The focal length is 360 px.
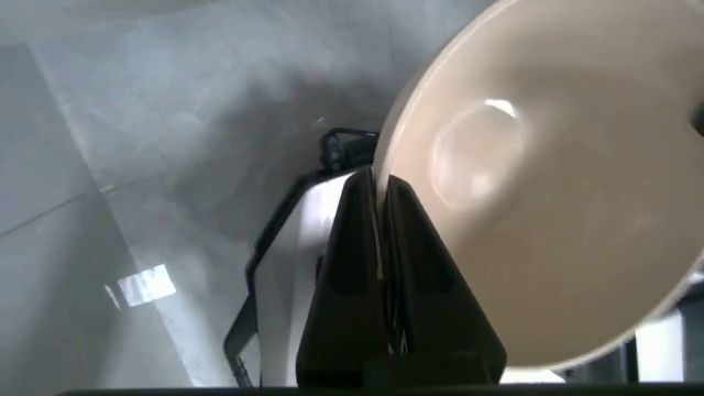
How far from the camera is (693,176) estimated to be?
149 mm

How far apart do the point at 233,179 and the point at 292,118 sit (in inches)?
6.11

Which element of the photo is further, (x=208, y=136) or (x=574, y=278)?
(x=208, y=136)

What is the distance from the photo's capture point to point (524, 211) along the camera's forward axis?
0.611 feet

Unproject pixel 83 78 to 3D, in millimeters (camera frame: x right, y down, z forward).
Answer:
(-416, -193, 549)

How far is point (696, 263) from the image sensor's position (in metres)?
0.15

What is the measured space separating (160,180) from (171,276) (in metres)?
0.20

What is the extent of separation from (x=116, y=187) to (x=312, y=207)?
15.44 inches

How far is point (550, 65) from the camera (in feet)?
0.51

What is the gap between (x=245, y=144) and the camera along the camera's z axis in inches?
25.13

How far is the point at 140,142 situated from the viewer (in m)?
0.60

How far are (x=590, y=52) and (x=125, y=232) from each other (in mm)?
720

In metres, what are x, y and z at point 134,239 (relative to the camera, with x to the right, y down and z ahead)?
(-0.397, 0.066, 0.653)

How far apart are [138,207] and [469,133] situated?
0.64 m

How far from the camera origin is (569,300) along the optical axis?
0.16 m

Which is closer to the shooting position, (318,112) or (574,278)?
(574,278)

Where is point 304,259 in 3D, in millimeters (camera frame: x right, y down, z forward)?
(-62, 74, 475)

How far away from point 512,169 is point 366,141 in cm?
32.3

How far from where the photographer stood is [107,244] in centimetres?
59.7

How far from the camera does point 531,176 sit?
7.24 inches

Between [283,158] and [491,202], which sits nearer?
[491,202]
